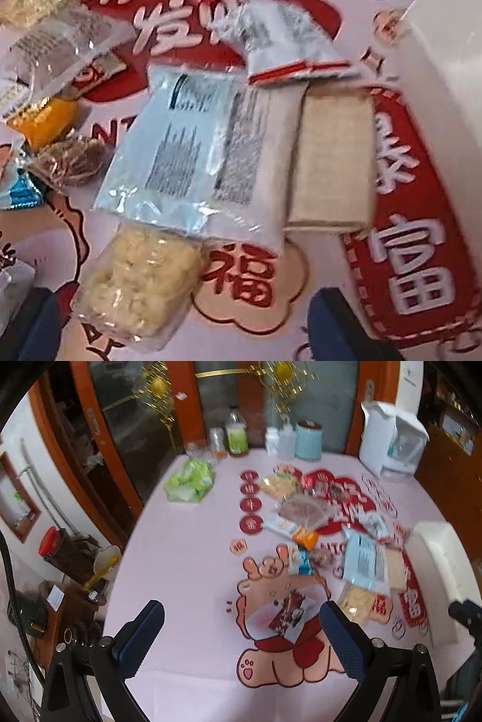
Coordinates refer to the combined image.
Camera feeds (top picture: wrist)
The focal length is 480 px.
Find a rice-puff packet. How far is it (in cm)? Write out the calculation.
Location: (139, 285)
Edge pixels: (88, 268), (191, 304)
Apparent size = √((191 − 88)² + (304 − 268)²) = 109 px
True size ≈ 7.3 cm
Distance from the camera = focal length × true size / apparent size = 480 × 7.3 / 109 = 32.1 cm
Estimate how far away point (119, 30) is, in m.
0.40
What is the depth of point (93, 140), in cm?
38.0
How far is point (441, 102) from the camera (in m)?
0.28
